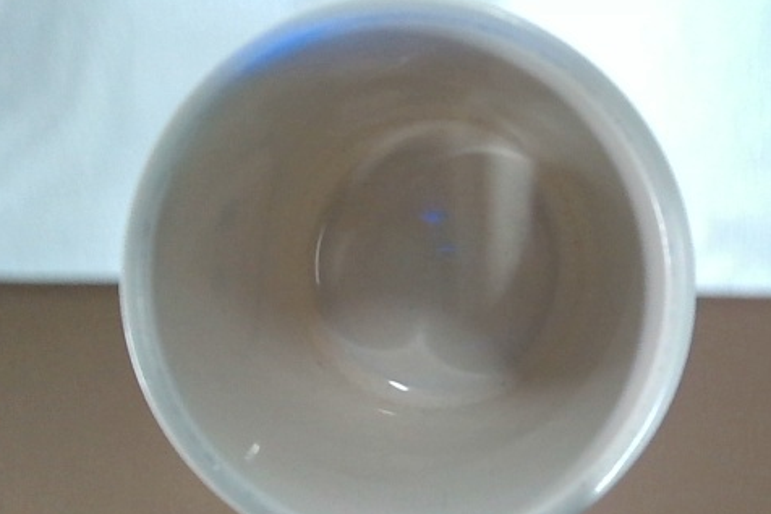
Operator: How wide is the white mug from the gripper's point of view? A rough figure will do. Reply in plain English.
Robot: My estimate is 10 centimeters.
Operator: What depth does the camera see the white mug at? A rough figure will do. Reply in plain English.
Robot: Maybe 19 centimeters.
